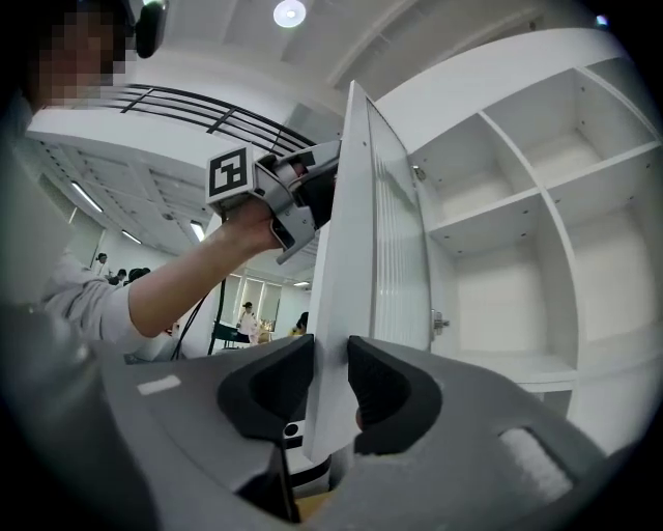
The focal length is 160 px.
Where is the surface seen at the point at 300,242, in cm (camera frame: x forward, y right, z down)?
(18.0, -3.7, -2.5)

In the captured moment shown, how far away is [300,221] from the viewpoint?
17.8 cm

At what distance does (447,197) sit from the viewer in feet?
1.663

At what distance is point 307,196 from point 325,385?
0.202m

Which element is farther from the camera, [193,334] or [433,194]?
[193,334]

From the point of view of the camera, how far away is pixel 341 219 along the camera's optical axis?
0.400 ft

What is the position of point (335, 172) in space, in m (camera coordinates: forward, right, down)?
(0.189, 0.004, -0.119)

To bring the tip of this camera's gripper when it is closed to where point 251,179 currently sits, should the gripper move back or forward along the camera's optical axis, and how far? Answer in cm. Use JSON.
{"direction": "forward", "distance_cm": 3.7}

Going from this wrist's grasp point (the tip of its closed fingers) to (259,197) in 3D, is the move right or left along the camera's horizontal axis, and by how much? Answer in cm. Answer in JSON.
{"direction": "left", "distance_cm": 7.1}

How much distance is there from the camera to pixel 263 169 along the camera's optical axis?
0.147 m

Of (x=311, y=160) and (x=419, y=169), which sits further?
(x=419, y=169)

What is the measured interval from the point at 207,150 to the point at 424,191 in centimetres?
176.5

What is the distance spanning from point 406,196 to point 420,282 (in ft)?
0.527

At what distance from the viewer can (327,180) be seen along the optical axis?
0.192 metres

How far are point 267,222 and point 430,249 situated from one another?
0.325 m

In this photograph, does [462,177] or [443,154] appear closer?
[443,154]

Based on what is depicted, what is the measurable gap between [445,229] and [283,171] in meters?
0.348

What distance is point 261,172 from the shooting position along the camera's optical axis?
14.9cm

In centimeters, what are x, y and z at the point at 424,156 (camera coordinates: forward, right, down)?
(42.1, 30.8, -36.0)

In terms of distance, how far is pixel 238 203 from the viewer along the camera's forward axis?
0.168 metres

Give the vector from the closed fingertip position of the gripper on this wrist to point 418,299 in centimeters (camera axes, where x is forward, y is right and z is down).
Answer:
(10.4, 13.3, 0.0)

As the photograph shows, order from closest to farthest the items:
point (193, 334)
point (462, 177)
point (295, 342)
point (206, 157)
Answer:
point (295, 342)
point (462, 177)
point (193, 334)
point (206, 157)

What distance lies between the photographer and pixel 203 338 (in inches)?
33.09

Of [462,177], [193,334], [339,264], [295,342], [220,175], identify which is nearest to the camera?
[295,342]

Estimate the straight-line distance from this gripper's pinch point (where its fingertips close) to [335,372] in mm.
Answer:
27

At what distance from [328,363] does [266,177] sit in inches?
7.22

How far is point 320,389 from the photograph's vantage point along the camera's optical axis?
92 mm
